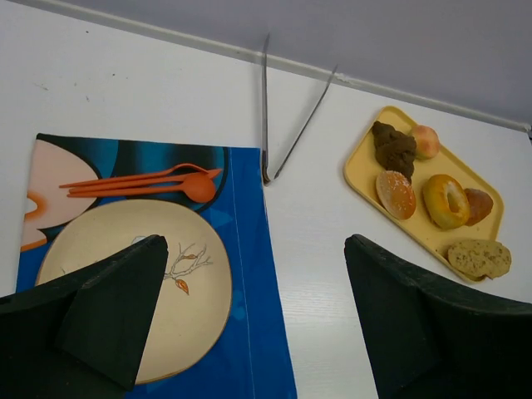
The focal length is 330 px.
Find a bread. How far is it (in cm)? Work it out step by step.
Location: (396, 194)
Endpoints: (384, 171), (408, 218)
Span in pixels = √((408 − 384)² + (218 − 171)²) = 53 px
True span ≈ 8.2 cm
Distance from the camera = focal length × true span / span in pixels = 330 × 8.2 / 53 = 51.1 cm
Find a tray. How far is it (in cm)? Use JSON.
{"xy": [361, 169], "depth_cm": 54.6}
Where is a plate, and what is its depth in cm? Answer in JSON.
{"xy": [193, 307], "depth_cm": 37.3}
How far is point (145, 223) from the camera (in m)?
0.39
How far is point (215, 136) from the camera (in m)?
0.48
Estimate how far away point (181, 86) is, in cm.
49.1
